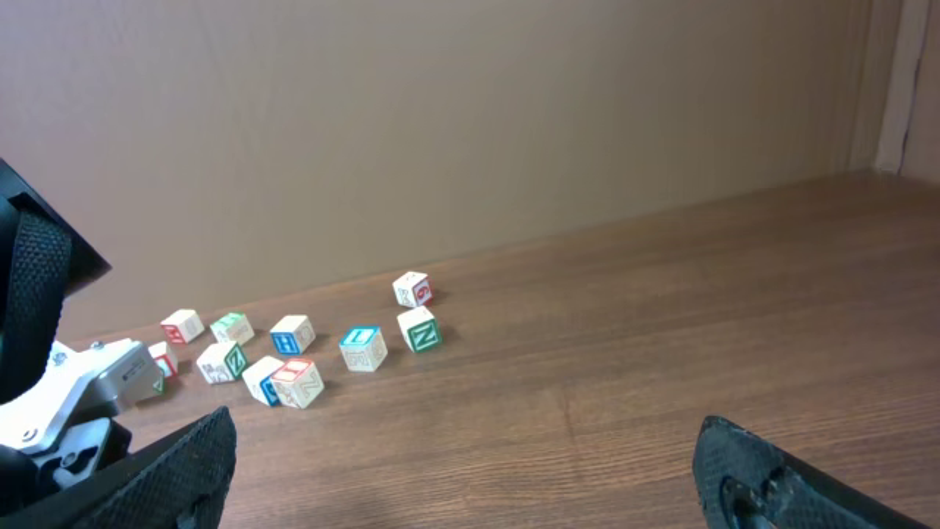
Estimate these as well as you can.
The pale wooden cube at <298, 382> — how wide is it in reality?

Approximately 4 centimeters

How wide is the airplane cube at <291, 332>, so I know how far to open the claw?

Approximately 4 centimeters

Which of the two, the pale wooden cube at <298, 382> or the airplane cube at <291, 332>, is further from the camera?

The airplane cube

